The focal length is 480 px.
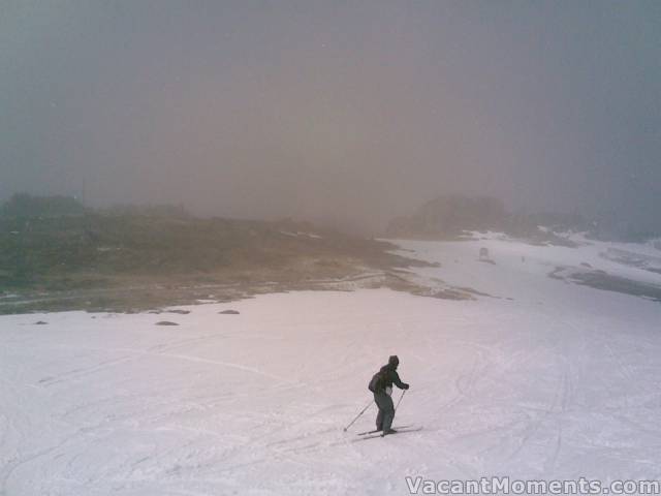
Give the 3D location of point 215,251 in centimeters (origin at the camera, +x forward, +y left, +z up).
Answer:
(5769, 1371, -43)

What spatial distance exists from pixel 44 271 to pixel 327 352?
1254 inches

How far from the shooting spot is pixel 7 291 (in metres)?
35.2

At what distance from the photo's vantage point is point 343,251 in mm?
70250

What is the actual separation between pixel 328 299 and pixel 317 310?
5.04 metres

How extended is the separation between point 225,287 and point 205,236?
24.3 meters

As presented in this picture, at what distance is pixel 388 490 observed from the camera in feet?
28.7

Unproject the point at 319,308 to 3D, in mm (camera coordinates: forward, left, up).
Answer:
(35844, 802, -4469)

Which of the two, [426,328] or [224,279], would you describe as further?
[224,279]

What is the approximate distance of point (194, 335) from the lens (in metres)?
24.7

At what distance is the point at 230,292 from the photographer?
39.7m

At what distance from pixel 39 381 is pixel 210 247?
43491mm

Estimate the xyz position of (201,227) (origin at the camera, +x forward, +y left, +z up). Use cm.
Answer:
(6919, 1836, 288)

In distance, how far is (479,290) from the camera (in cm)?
5381

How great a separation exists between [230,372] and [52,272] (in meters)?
31.6

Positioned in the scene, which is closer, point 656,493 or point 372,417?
point 656,493

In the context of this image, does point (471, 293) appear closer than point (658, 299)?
Yes

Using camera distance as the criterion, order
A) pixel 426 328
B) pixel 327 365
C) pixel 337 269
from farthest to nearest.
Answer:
pixel 337 269 > pixel 426 328 > pixel 327 365

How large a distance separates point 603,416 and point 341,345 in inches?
499

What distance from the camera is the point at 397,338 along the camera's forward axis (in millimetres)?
27047

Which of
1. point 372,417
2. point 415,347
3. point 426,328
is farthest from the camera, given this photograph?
point 426,328

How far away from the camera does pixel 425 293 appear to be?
4681 cm

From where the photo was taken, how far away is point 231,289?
41.2 m
